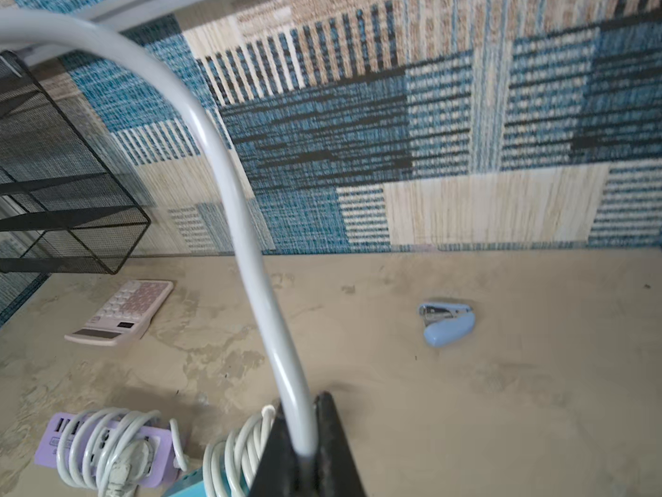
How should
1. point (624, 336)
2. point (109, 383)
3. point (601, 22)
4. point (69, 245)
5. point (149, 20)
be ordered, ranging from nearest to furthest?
1. point (601, 22)
2. point (149, 20)
3. point (624, 336)
4. point (109, 383)
5. point (69, 245)

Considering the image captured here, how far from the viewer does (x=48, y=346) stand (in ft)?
1.801

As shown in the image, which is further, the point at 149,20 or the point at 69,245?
the point at 69,245

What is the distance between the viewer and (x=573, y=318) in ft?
1.260

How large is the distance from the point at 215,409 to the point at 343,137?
368mm

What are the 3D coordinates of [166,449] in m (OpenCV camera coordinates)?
(-0.179, 0.201, 0.336)

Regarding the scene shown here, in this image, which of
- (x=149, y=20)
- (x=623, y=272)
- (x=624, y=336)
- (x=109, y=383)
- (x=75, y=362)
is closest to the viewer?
(x=149, y=20)

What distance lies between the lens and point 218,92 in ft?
1.359

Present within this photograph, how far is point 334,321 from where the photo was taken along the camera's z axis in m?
0.449

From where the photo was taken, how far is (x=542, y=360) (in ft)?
1.186

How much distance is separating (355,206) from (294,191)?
98mm

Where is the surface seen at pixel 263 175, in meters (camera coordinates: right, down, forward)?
(-0.108, -0.108, 0.493)

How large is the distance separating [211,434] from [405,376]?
0.788 feet

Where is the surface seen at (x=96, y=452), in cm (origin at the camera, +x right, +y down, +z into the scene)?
(-25.8, 20.7, 33.4)

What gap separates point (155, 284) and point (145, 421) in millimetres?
284

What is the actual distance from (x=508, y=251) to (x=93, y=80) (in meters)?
0.638

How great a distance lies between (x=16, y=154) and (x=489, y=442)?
0.858m

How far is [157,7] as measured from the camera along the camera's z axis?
32.3 cm

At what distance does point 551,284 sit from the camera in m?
0.416

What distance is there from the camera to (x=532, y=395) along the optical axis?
34.1cm

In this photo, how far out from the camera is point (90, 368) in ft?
1.611

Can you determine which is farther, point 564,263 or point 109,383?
point 109,383
